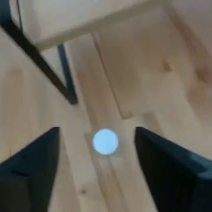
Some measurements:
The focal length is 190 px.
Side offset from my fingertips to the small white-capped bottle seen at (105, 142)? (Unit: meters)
The TCP must translate sideways to align with the small white-capped bottle seen at (105, 142), by 0.014 m to the right.

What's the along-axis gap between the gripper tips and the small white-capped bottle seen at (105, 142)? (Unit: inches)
The remaining forward travel before the fingers are even with the small white-capped bottle seen at (105, 142) is 3.0 in.

